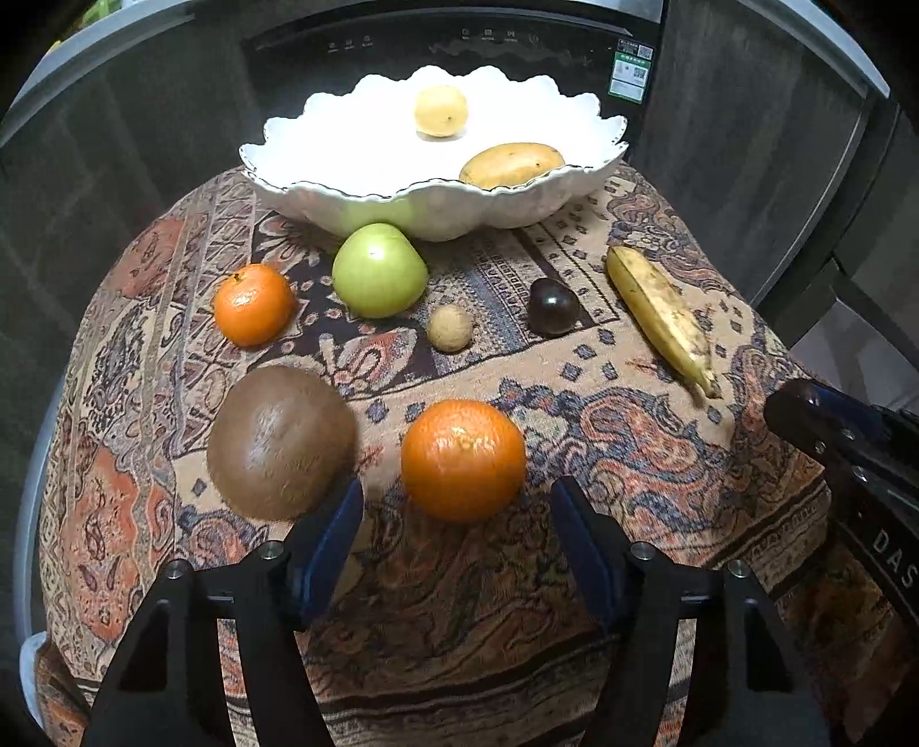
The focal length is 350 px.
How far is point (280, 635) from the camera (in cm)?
4.9
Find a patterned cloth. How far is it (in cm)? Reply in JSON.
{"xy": [451, 634], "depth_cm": 11.1}
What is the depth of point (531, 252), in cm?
20.5
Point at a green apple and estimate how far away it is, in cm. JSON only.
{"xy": [378, 270], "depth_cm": 15.4}
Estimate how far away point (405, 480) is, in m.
0.122
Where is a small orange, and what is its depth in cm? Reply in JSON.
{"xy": [464, 455], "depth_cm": 11.4}
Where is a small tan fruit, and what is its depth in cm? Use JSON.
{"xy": [451, 322], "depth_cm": 16.0}
